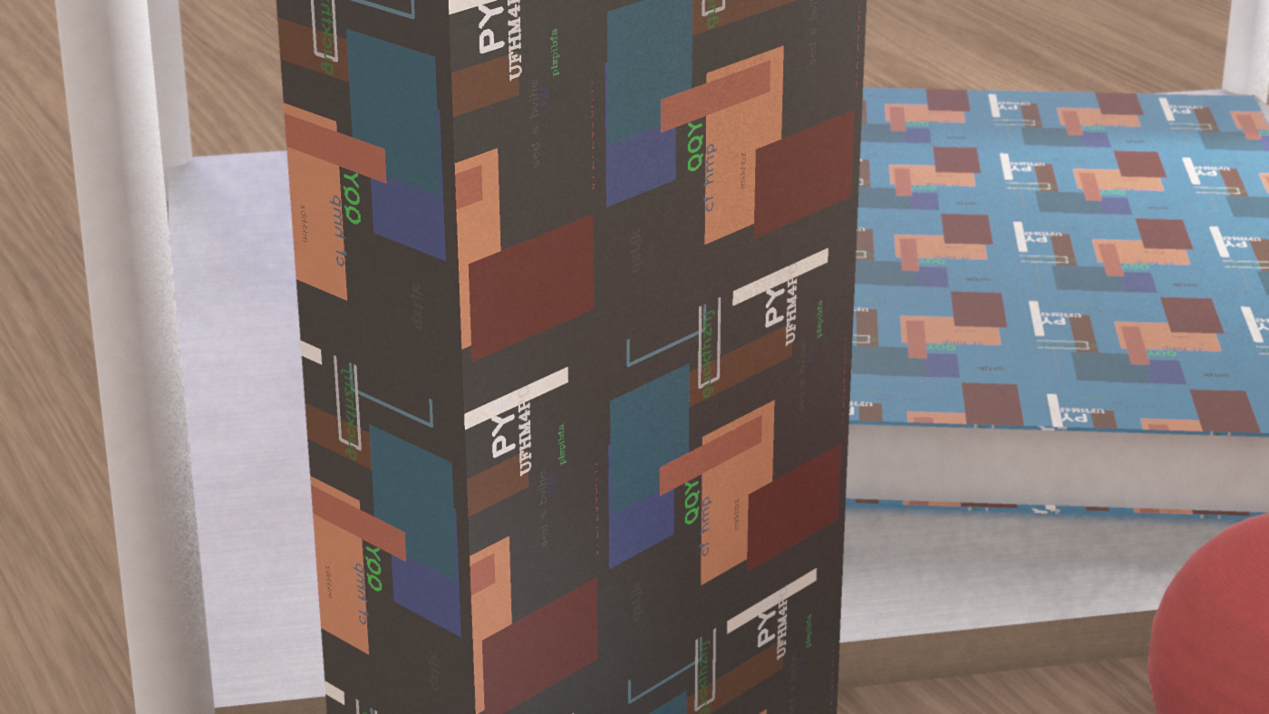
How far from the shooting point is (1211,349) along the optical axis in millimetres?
550

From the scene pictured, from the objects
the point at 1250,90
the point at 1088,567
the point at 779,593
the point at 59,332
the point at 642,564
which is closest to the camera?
the point at 642,564

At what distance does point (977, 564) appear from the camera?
503mm

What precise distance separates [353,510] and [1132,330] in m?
0.258

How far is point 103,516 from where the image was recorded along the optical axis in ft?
1.792

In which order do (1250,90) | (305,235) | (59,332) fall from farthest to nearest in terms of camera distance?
(1250,90), (59,332), (305,235)

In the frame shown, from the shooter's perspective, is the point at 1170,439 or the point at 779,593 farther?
the point at 1170,439

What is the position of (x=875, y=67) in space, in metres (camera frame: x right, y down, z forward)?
(0.087, -0.104, 0.841)

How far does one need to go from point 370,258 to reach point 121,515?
0.115 m

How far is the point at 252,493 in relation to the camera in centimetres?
53.3

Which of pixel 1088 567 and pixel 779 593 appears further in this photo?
pixel 1088 567

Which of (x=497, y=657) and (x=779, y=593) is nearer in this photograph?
(x=497, y=657)

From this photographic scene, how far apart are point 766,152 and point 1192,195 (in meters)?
0.300

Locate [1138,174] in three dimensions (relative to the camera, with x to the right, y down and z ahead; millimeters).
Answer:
(141, -51, 653)

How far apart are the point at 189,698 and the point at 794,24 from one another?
180mm

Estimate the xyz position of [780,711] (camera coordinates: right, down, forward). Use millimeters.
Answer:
(26, 64, 421)

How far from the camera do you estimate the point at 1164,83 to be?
2.703 ft

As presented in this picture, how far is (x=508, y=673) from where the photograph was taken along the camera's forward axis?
14.16 inches

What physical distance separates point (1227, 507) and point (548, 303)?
0.236 meters

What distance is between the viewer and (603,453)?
0.361 m

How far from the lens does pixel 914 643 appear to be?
0.479 metres

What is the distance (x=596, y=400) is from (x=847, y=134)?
0.065 m

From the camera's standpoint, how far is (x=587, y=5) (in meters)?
0.328
